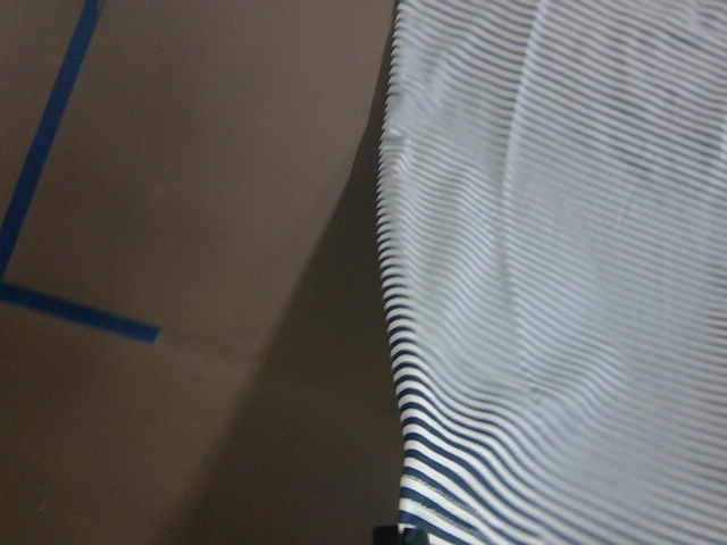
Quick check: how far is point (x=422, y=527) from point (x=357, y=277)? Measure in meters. ~0.163 m
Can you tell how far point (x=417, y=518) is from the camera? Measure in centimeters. The camera is 18.1 cm from point (x=417, y=518).
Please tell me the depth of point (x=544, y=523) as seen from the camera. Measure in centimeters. Approximately 21.5 cm.
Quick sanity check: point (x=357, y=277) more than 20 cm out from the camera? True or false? true
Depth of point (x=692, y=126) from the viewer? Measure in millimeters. It's about 345 mm away.
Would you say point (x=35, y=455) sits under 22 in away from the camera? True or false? true
